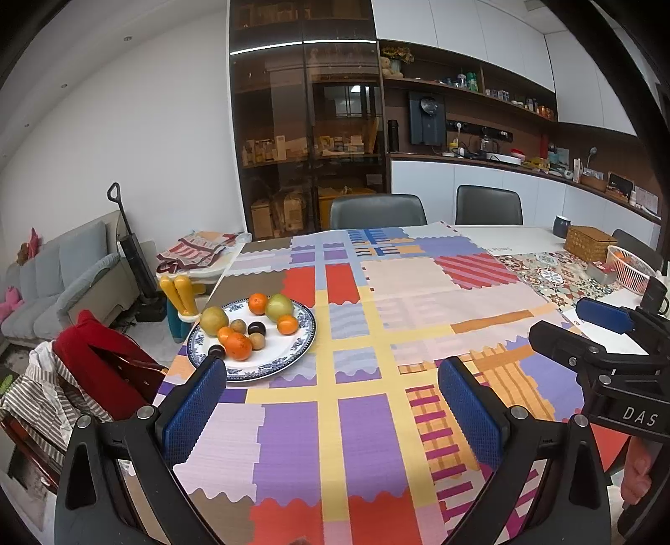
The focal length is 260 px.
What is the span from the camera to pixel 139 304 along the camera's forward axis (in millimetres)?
1772

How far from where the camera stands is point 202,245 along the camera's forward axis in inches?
58.54

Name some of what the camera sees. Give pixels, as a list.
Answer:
- grey sofa [55, 276]
- woven brown basket [591, 243]
- pink wire basket [628, 268]
- tall dark glass cabinet [305, 138]

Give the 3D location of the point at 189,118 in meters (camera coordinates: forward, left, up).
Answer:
(1.305, 0.985, 1.155)

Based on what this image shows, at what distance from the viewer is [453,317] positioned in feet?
1.365

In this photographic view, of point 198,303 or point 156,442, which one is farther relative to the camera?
point 198,303

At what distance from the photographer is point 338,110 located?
1.322m

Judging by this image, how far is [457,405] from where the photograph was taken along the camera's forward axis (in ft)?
0.283

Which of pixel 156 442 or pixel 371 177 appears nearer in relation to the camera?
pixel 156 442

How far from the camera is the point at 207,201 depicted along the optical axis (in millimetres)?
1610

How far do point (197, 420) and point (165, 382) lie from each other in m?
0.318

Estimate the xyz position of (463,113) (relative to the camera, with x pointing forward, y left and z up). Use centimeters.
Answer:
(141.1, -97.5, 127.4)

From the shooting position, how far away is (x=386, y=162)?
1.284m

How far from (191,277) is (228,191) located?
0.701 m

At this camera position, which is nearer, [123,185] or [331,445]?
[331,445]

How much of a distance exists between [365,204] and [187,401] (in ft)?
2.977

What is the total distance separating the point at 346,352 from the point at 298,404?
0.358 ft

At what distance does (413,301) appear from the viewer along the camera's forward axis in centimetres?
46.8
